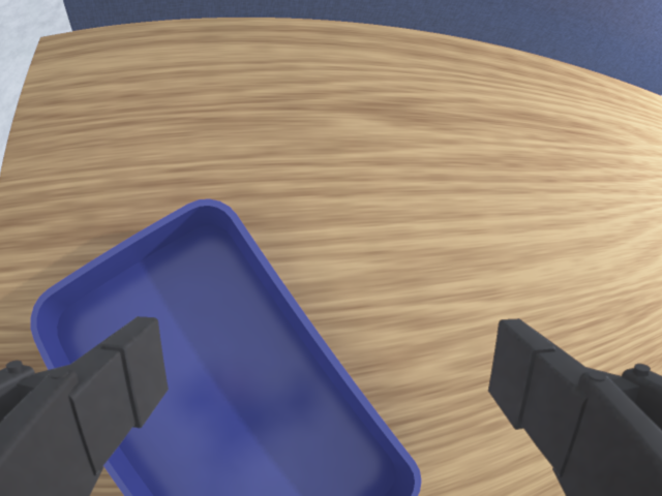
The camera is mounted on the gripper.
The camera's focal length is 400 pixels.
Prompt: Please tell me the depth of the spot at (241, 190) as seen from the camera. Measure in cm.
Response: 32.5 cm

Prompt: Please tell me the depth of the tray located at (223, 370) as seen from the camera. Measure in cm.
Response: 27.3 cm

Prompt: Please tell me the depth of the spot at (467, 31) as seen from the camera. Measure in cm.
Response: 59.9 cm

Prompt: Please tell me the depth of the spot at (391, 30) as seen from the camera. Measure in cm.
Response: 43.8 cm

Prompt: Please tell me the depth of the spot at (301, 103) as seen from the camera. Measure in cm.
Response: 36.8 cm

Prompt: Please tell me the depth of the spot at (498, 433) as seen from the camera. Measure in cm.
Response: 30.4 cm

